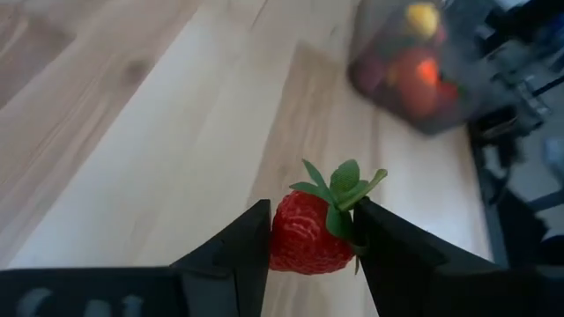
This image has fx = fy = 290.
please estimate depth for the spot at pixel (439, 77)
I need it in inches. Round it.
Approx. 9 inches.
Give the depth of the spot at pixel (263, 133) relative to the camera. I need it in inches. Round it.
Approx. 8 inches.
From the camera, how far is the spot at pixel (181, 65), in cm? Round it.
Approx. 20 centimetres.
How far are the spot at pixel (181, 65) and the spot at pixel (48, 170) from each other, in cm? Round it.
Approx. 11 centimetres.
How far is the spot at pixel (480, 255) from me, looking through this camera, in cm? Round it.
Approx. 27 centimetres.
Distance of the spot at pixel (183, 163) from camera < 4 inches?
No.
